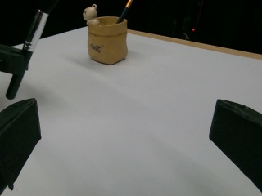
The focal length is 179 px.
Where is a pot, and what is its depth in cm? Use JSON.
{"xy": [107, 38], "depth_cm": 32.9}
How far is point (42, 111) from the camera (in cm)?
24.5
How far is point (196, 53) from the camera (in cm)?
37.9
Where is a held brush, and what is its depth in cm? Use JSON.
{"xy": [33, 33], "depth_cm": 19.0}
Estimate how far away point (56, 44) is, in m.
0.480
